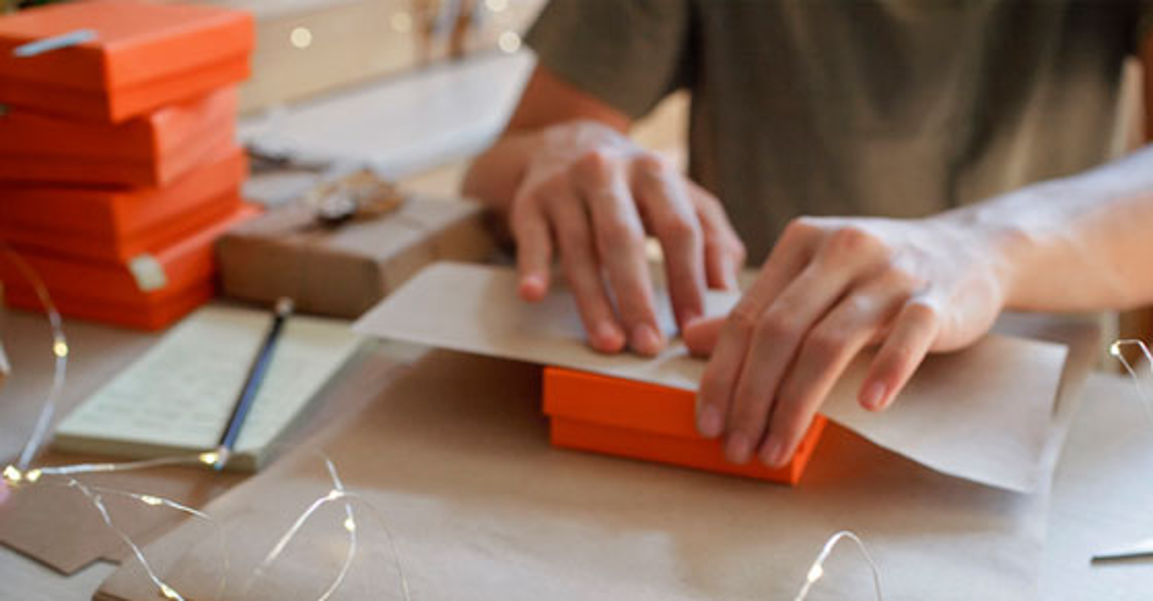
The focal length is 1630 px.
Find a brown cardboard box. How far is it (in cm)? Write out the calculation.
Position in the image: (346, 254)
Edge pixels: (221, 272), (486, 233)
Size in pixels = √((486 - 221)² + (272 - 233)²) = 268 px
Real size ≈ 16.8 cm
Distance = focal length × real size / size in pixels = 1630 × 16.8 / 268 = 102.2 cm
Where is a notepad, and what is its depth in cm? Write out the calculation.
Position in the image: (208, 387)
Edge pixels: (54, 441), (359, 338)
Size in pixels = √((359 - 54)² + (441 - 338)²) = 322 px
Real size ≈ 17.9 cm
Distance = focal length × real size / size in pixels = 1630 × 17.9 / 322 = 90.6 cm
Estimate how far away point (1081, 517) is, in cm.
79.2
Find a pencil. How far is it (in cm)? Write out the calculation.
Position in the image: (252, 383)
Edge pixels: (217, 470), (287, 297)
Size in pixels = √((287 - 217)² + (470 - 297)²) = 187 px
Real size ≈ 10.4 cm
Distance = focal length × real size / size in pixels = 1630 × 10.4 / 187 = 90.7 cm
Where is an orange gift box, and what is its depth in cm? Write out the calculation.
Position in the image: (647, 425)
Edge pixels: (544, 398), (804, 466)
Size in pixels = √((804 - 544)² + (466 - 398)²) = 269 px
Real size ≈ 13.6 cm
Distance = focal length × real size / size in pixels = 1630 × 13.6 / 269 = 82.4 cm
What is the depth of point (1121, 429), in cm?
86.9
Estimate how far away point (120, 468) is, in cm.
83.2
